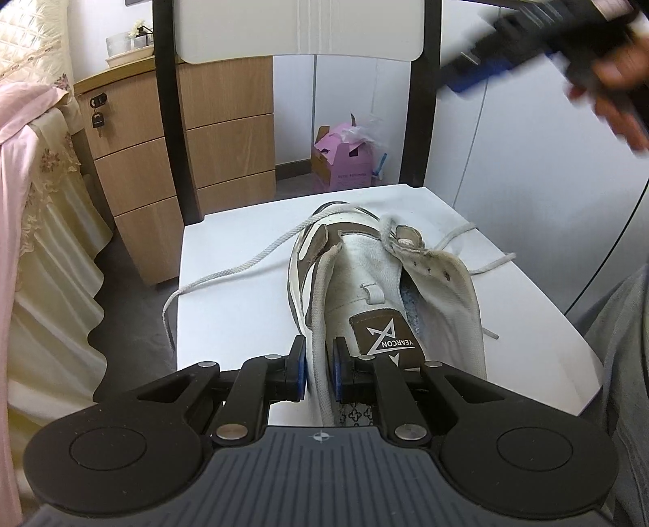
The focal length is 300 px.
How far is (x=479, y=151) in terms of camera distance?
535mm

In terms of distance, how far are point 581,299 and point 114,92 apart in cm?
93.6

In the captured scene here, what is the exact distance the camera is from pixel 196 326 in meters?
0.235

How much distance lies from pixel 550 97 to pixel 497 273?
35.6cm

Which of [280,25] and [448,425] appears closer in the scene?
[448,425]

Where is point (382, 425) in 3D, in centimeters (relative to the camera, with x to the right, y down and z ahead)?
(1.4, 3.6, 6.4)

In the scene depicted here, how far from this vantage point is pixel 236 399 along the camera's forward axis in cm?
7.2

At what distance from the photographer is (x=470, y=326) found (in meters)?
0.138

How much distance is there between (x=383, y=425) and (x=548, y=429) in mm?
42

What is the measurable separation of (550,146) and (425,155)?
0.251 meters

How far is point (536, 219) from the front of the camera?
1.513ft

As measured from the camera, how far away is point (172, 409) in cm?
6.4

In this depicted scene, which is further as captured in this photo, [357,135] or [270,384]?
[357,135]

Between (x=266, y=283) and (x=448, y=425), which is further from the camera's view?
(x=266, y=283)

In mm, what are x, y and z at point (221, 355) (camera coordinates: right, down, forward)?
(-76, 64, 218)

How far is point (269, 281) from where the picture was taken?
0.277m

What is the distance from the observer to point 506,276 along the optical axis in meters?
0.291

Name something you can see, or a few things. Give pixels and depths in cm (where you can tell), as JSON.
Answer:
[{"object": "grey trouser leg", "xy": [624, 344]}, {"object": "pink box", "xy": [344, 162], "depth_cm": 80.5}, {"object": "wooden drawer cabinet", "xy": [226, 138], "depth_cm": 58.5}, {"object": "white chair seat", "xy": [243, 324], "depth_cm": 24.1}]
